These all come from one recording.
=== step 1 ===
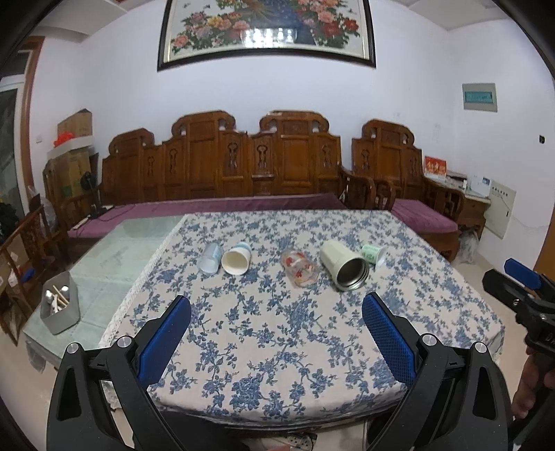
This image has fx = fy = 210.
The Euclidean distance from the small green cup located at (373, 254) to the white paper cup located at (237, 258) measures 0.37 m.
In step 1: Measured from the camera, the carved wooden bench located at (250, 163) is 1.51 m away.
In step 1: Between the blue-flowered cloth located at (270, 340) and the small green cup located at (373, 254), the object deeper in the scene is the small green cup.
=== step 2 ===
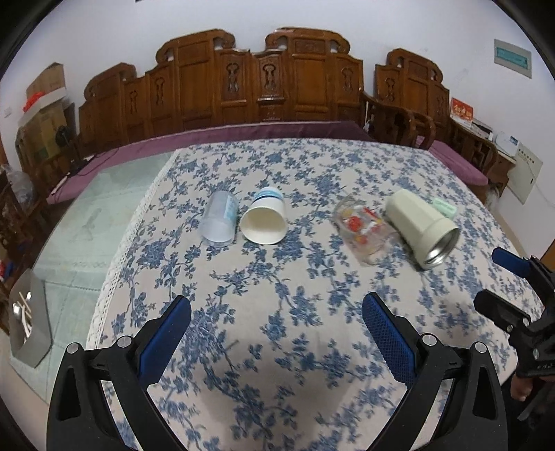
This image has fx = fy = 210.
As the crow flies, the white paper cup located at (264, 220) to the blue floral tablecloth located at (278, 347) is 0.18 m.
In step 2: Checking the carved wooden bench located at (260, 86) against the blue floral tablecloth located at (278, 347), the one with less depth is the blue floral tablecloth.
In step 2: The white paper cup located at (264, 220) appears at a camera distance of 0.32 m.
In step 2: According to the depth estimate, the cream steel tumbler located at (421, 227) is 0.27 m from the camera.
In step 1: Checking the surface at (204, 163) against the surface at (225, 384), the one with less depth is the surface at (225, 384).
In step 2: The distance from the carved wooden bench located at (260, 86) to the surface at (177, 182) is 0.96 m.
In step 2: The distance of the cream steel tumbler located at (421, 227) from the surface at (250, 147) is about 0.53 m.
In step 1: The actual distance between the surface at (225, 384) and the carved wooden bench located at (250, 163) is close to 1.46 m.
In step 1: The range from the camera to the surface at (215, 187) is 1.54 m.
